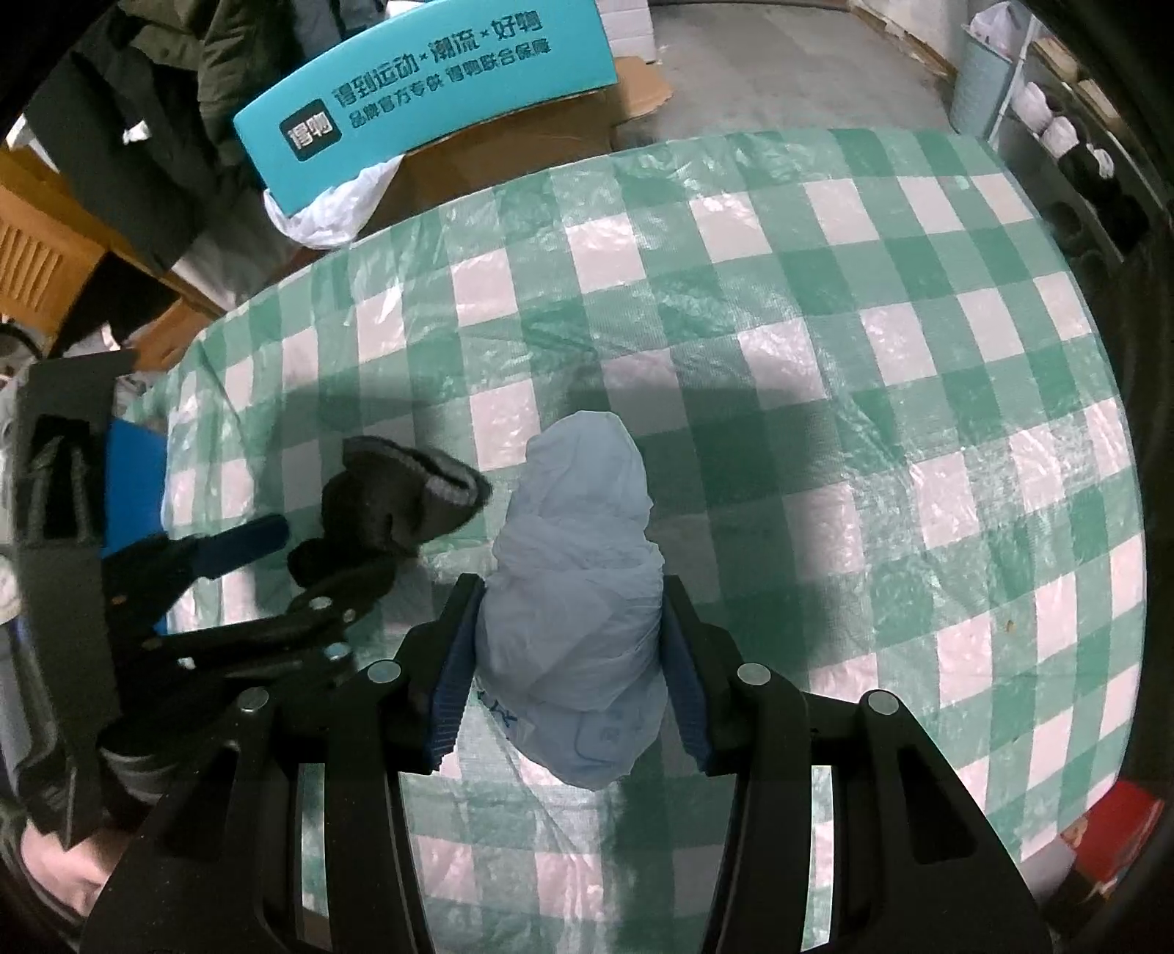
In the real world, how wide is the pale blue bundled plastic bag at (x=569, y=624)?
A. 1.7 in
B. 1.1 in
A. 1.7 in
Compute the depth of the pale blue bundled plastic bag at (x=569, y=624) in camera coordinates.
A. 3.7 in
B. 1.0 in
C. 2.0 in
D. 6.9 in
A. 3.7 in
